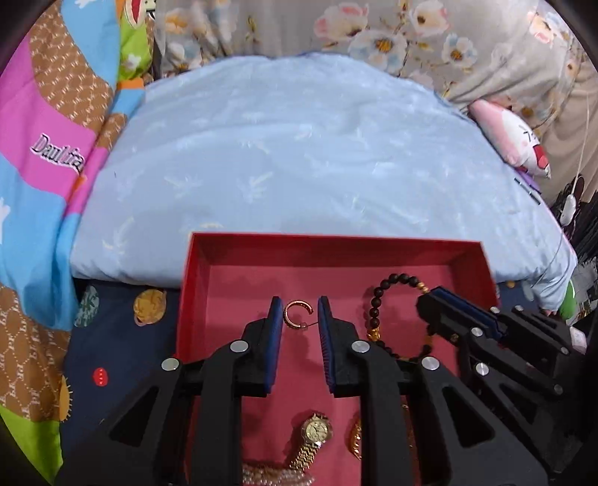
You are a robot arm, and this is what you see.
**Question:** closest to cam between point (196,290) and point (231,256)?
**Answer:** point (196,290)

**Question:** Figure out the depth difference between point (347,172) and the closer point (310,420)
**Answer:** about 5.8 inches

**Question:** More than 3 inches between the camera and point (289,430)? (Y/N)
**Answer:** Y

**Question:** Relative to the camera, is point (132,194) nearer than point (472,159)? (Y/N)
**Answer:** Y

**Question:** what is distance between point (310,420) and point (289,430)
**Answer:** about 0.7 inches

